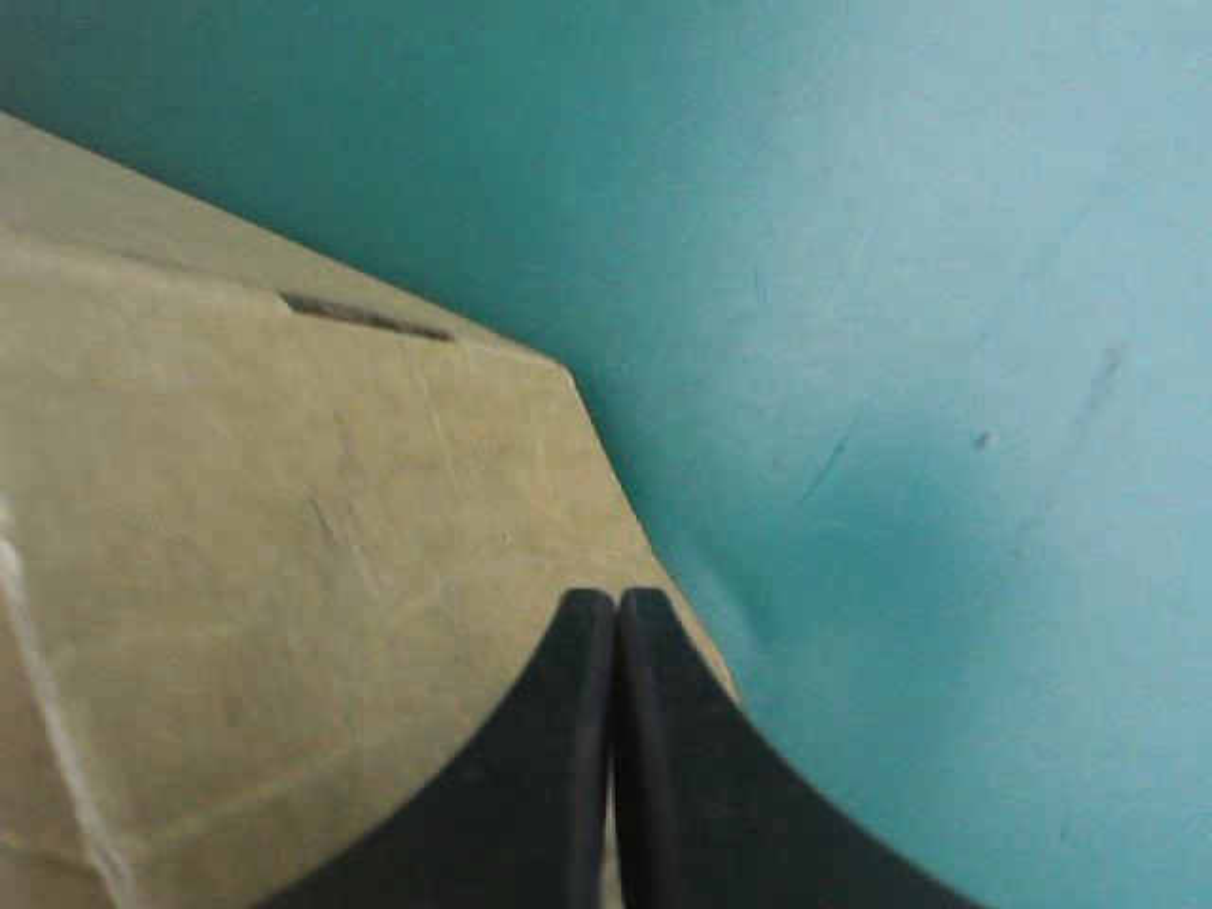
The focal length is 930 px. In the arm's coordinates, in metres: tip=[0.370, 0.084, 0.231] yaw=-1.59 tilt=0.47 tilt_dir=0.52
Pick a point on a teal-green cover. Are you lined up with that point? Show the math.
Teal-green cover: pixel (911, 285)
Spot straight below the gripper: (742, 544)
Error right in the picture ≈ 0.047 m
Error up in the picture ≈ 0.076 m
Picture right, in the arm's axes = (cos(yaw), sin(yaw)) = (cos(-1.59), sin(-1.59)) = (-0.019, -1.000)
Picture up, in the arm's axes = (-sin(yaw), cos(yaw)) = (1.000, -0.019)
Move = error right × picture right + error up × picture up = 0.047 × (-0.019, -1.000) + 0.076 × (1.000, -0.019) = (0.075, -0.048) m
New position = tip + move = (0.370, 0.084) + (0.075, -0.048) = (0.445, 0.036) m
Length of the move = √(0.075² + (-0.048)²) = 0.089 m
Lined up (within 0.02 m)? 0.089 ≥ 0.02, so no
